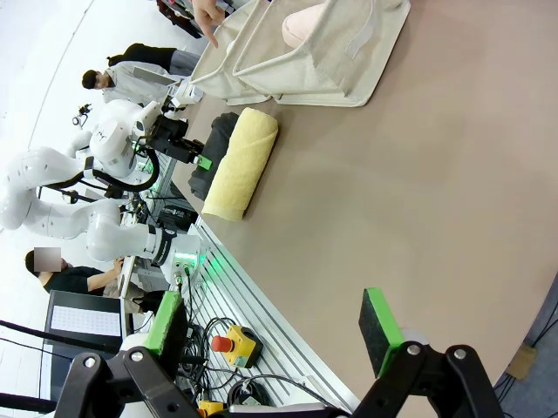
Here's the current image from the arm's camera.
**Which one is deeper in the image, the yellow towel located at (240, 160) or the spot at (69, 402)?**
yellow towel located at (240, 160)

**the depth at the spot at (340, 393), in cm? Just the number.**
47.7

